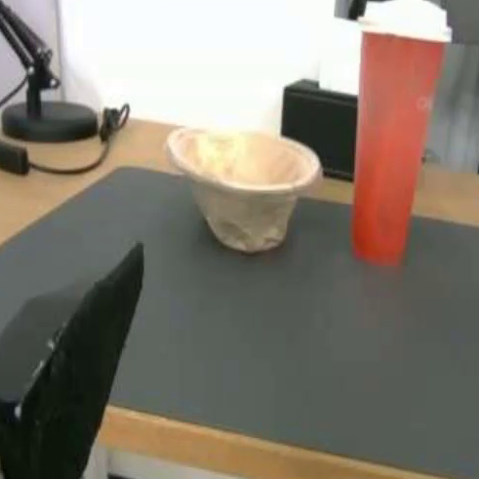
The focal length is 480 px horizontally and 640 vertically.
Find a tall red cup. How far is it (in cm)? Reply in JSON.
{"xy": [401, 67], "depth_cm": 42.3}
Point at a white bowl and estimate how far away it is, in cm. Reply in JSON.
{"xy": [242, 197], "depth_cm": 41.5}
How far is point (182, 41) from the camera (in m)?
0.896
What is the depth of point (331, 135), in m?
0.722
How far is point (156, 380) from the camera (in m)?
0.306
